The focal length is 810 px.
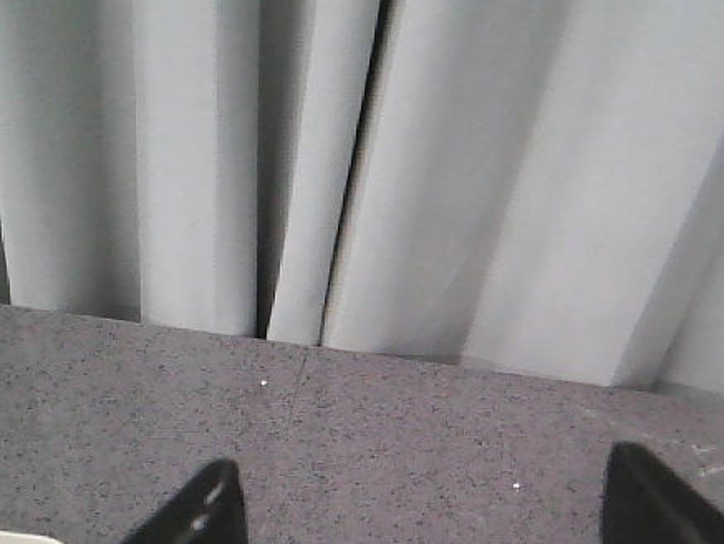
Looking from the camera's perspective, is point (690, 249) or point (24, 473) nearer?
point (24, 473)

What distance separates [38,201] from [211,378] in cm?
17.5

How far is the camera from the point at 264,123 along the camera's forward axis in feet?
1.854

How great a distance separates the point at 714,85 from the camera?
49.5cm

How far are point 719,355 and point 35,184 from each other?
53.9 centimetres

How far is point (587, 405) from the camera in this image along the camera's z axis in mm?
621

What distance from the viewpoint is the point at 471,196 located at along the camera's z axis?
58.9 cm

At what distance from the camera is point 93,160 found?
2.008ft

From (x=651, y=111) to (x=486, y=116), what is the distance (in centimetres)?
10.8

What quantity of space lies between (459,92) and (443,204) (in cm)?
8.8

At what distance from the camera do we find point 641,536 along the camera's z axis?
0.306ft

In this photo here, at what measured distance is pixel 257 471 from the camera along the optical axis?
0.541 metres

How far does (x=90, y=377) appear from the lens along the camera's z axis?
1.958 ft

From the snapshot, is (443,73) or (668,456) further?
(668,456)

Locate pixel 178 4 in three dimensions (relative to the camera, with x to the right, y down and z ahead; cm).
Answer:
(-11.0, -16.1, 50.7)

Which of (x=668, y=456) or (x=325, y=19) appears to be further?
(x=668, y=456)

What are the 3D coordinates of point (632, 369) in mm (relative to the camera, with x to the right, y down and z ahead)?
(217, 78, 642)

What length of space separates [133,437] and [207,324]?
119 millimetres

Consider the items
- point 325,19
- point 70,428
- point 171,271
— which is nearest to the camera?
point 325,19

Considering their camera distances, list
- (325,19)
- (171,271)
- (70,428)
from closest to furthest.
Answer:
(325,19) → (70,428) → (171,271)

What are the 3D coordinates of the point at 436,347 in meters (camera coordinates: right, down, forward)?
(0.062, 0.063, 0.678)

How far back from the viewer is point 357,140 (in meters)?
0.563

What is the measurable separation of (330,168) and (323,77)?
0.210 ft
